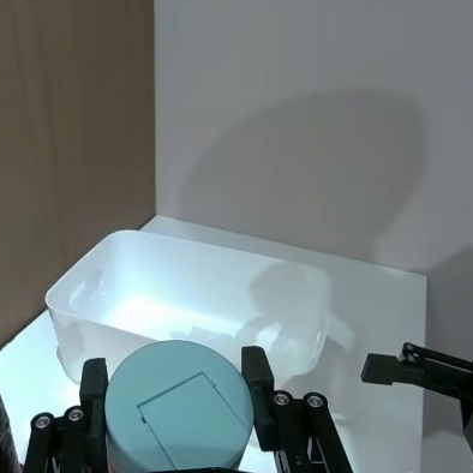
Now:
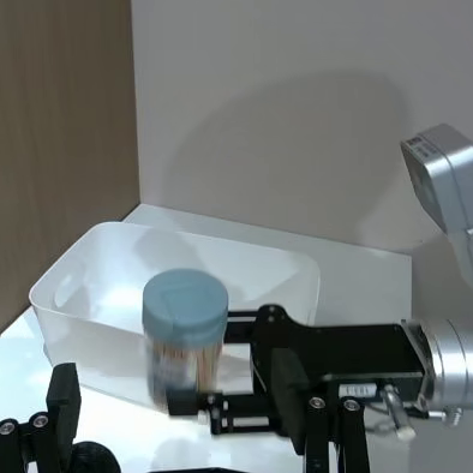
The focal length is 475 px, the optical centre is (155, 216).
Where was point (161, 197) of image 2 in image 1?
[178, 209]
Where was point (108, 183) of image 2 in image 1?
[126, 193]
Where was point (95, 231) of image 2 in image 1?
[111, 238]
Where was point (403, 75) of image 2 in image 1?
[422, 94]
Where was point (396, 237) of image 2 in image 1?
[412, 256]
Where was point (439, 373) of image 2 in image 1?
moved
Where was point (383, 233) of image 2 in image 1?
[398, 251]
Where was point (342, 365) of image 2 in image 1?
moved
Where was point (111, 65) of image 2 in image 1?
[132, 78]
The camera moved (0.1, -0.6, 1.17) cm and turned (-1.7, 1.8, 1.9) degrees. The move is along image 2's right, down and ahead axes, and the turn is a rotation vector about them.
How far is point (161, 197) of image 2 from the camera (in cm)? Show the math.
In image 1: (178, 209)
Lens distortion: small
Without the rotation = (178, 209) rotated by (1.7, -1.8, -1.9) degrees = (163, 194)
Shift in y = 194 - 197 = -3 px, too small to triangulate
Depth ≈ 93.8 cm
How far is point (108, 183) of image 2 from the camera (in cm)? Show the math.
In image 1: (126, 193)
Lens distortion: small
Without the rotation = (126, 193) rotated by (1.7, -1.8, -1.9) degrees = (110, 180)
Shift in y = 180 - 183 = -3 px, too small to triangulate
Depth ≈ 83.2 cm
